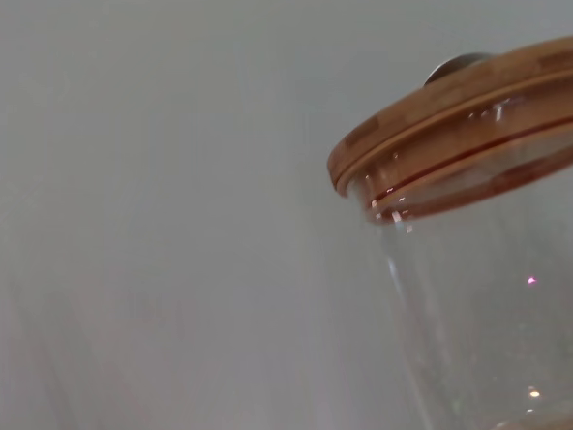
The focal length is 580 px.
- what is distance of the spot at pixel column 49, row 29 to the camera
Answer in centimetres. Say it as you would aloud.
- forty-six centimetres
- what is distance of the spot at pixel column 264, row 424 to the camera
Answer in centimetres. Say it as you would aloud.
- forty-three centimetres
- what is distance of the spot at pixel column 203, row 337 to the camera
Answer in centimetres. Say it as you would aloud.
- forty-five centimetres
